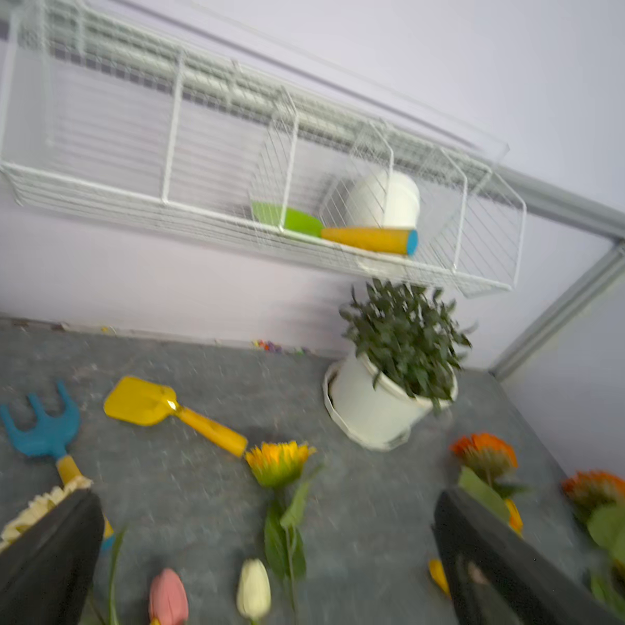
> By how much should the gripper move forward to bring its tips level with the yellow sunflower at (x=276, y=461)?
25.0cm
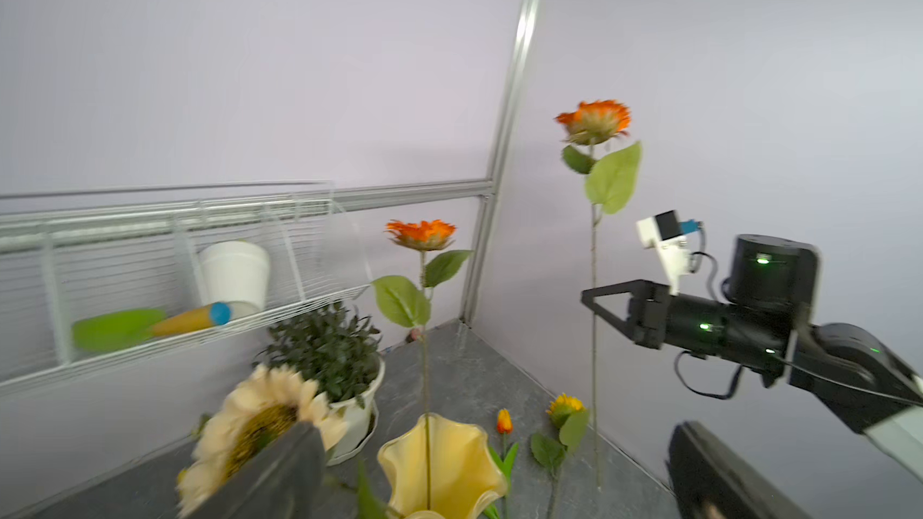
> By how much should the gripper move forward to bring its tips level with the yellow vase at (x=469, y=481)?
21.6cm
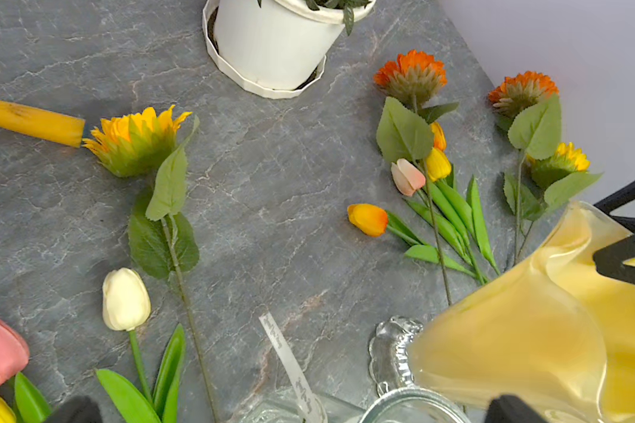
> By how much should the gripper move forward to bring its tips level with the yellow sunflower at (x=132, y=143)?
25.8cm
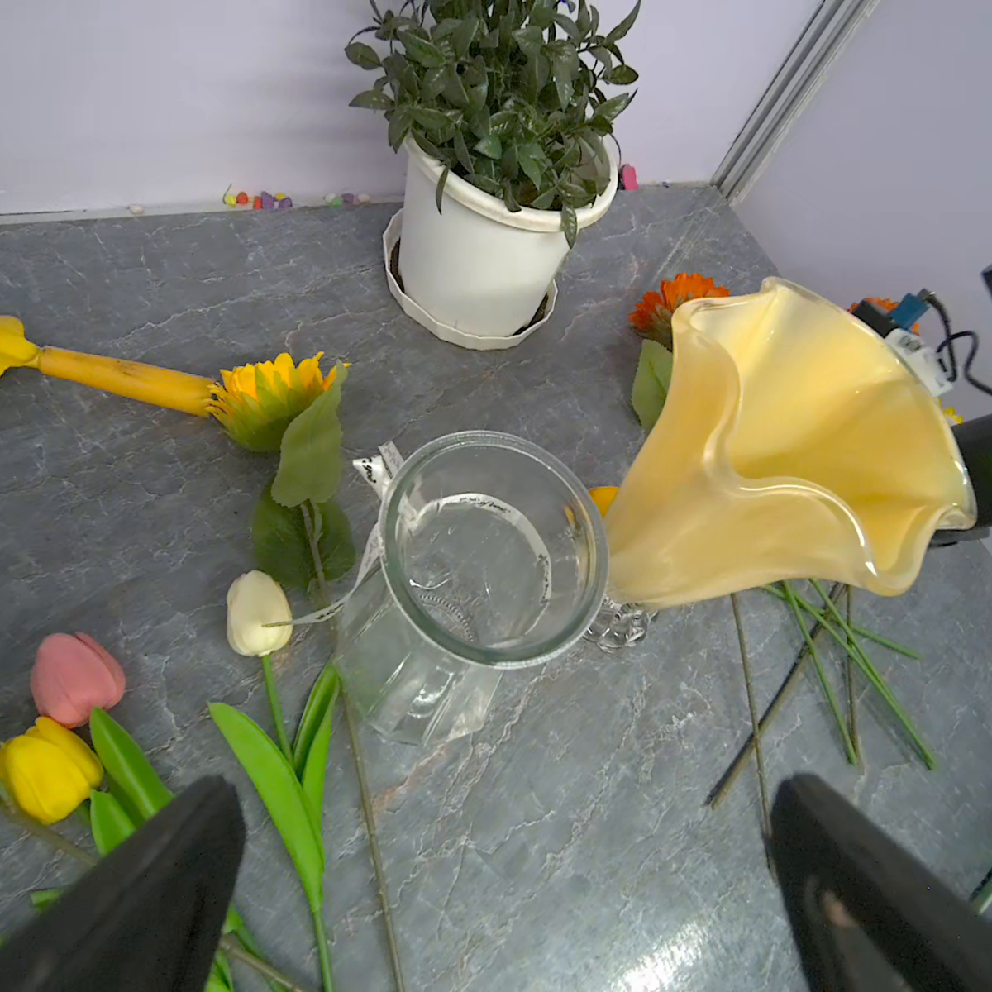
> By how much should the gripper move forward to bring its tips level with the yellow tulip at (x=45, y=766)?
11.5cm
